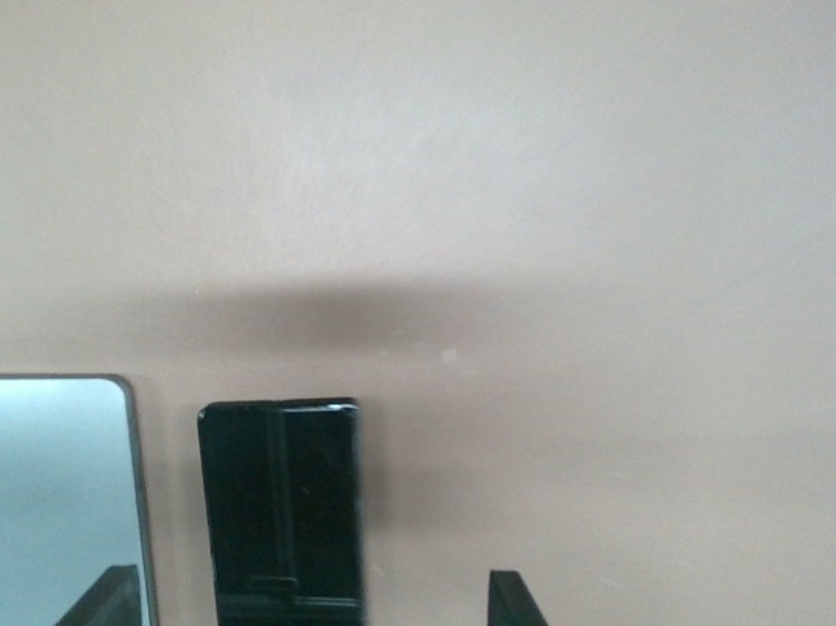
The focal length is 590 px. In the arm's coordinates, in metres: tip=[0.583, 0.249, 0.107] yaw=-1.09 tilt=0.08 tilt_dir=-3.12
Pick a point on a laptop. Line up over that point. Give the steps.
Laptop: pixel (5, 533)
Where the gripper would land: (341, 459)
Gap right in the image ≈ -0.162 m
Gap up in the image ≈ -0.038 m
Image right, in the arm's axes = (cos(yaw), sin(yaw)) = (cos(-1.09), sin(-1.09)) = (0.462, -0.887)
Image up, in the arm's axes = (-sin(yaw), cos(yaw)) = (0.887, 0.462)
Move = gap right × image right + gap up × image up = -0.162 × (0.462, -0.887) + (-0.038) × (0.887, 0.462) = (-0.109, 0.126) m
New position = tip + move = (0.583, 0.249) + (-0.109, 0.126) = (0.474, 0.375) m
Length of the move = √((-0.109)² + 0.126²) = 0.167 m
Lined up before the move (within 0.02 m)? 0.167 ≥ 0.02, so no
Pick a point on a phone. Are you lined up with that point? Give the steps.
Phone: pixel (286, 550)
Where the gripper would land: (341, 459)
Gap right in the image ≈ -0.027 m
Gap up in the image ≈ -0.045 m
Image right, in the arm's axes = (cos(yaw), sin(yaw)) = (cos(-1.09), sin(-1.09)) = (0.462, -0.887)
Image up, in the arm's axes = (-sin(yaw), cos(yaw)) = (0.887, 0.462)
Move = gap right × image right + gap up × image up = -0.027 × (0.462, -0.887) + (-0.045) × (0.887, 0.462) = (-0.052, 0.003) m
New position = tip + move = (0.583, 0.249) + (-0.052, 0.003) = (0.531, 0.252) m
Length of the move = √((-0.052)² + 0.003²) = 0.052 m
Lined up (within 0.02 m)? 0.052 ≥ 0.02, so no
